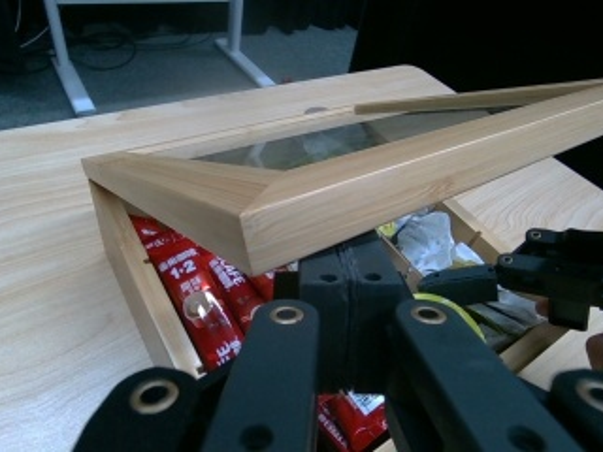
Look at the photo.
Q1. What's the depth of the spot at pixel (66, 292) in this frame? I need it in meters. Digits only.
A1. 0.28

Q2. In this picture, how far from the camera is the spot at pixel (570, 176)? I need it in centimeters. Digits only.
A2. 51

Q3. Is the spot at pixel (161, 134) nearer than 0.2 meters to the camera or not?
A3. nope

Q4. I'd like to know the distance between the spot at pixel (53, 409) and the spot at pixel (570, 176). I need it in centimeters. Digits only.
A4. 58

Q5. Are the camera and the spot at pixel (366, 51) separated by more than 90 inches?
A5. nope

